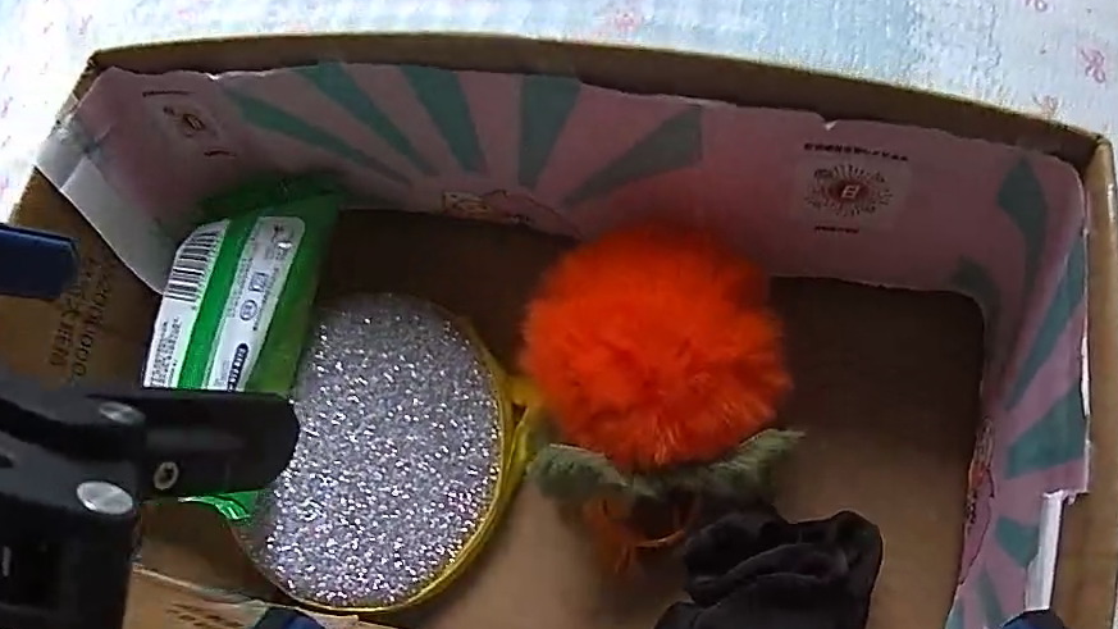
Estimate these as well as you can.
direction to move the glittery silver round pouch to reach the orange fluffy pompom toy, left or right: right
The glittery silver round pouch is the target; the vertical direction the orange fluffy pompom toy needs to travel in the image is down.
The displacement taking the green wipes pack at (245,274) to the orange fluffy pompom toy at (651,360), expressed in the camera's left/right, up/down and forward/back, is 135 mm to the right, 31 mm down and 37 mm back.
